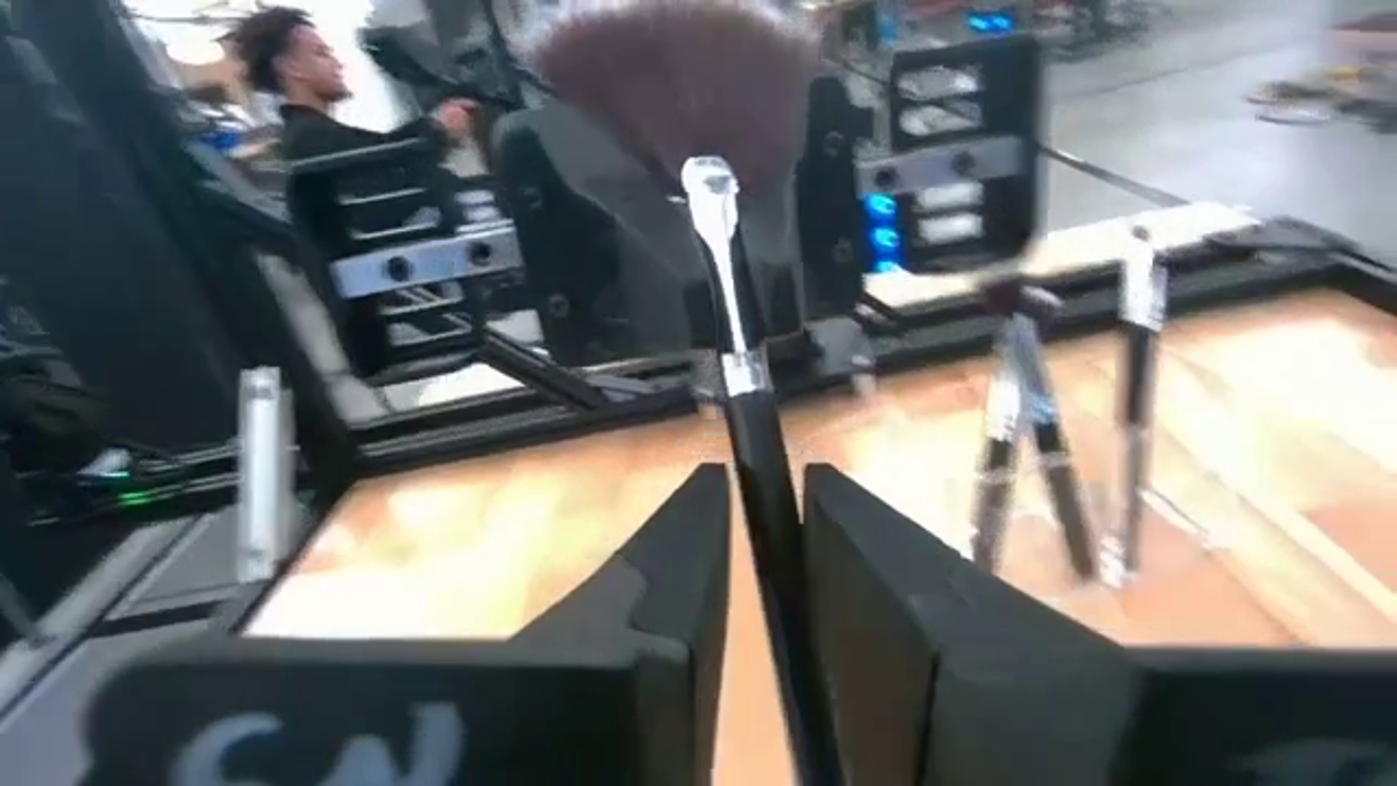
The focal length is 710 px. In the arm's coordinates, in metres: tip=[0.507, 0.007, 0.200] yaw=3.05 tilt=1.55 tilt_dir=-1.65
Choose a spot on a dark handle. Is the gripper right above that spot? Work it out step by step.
Dark handle: at (765, 514)
Spot straight below the gripper: (766, 515)
Error right in the image ≈ 0.000 m
Error up in the image ≈ -0.007 m
Image right, in the arm's axes = (cos(yaw), sin(yaw)) = (cos(3.05), sin(3.05)) = (-0.996, 0.091)
Image up, in the arm's axes = (-sin(yaw), cos(yaw)) = (-0.091, -0.996)
Move = error right · image right + error up · image up = 0.000 · (-0.996, 0.091) + (-0.007) · (-0.091, -0.996) = (0.001, 0.007) m
Goal = tip + move = (0.507, 0.007) + (0.001, 0.007) = (0.508, 0.014) m
Distance to move = √(0.001² + 0.007²) = 0.007 m
Lined up (within 0.02 m)? 0.007 < 0.02, so yes
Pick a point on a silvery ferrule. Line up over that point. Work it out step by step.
Silvery ferrule: at (710, 197)
Spot straight below the gripper: (766, 515)
Error right in the image ≈ 0.002 m
Error up in the image ≈ 0.024 m
Image right, in the arm's axes = (cos(yaw), sin(yaw)) = (cos(3.05), sin(3.05)) = (-0.996, 0.091)
Image up, in the arm's axes = (-sin(yaw), cos(yaw)) = (-0.091, -0.996)
Move = error right · image right + error up · image up = 0.002 · (-0.996, 0.091) + 0.024 · (-0.091, -0.996) = (-0.004, -0.024) m
Goal = tip + move = (0.507, 0.007) + (-0.004, -0.024) = (0.503, -0.017) m
Distance to move = √((-0.004)² + (-0.024)²) = 0.024 m
Lined up before the move (within 0.02 m)? 0.024 ≥ 0.02, so no
